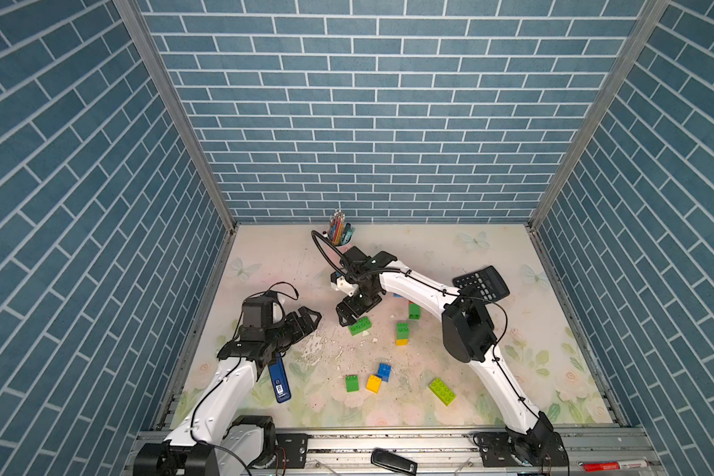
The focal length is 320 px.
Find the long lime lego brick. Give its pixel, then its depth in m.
(440, 388), 0.836 m
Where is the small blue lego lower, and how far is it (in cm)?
(384, 370), 83.8 cm
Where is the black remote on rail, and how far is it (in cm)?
(384, 458), 71.3 cm
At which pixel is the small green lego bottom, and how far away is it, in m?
(352, 380), 0.838 m
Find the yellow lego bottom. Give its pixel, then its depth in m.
(373, 383), 0.837 m
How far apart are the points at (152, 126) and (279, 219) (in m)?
0.52
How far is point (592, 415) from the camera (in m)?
0.81
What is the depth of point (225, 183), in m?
1.12
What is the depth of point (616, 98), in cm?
87.0
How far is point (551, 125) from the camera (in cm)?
96.6
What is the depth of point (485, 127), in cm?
97.2
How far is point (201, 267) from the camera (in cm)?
106.7
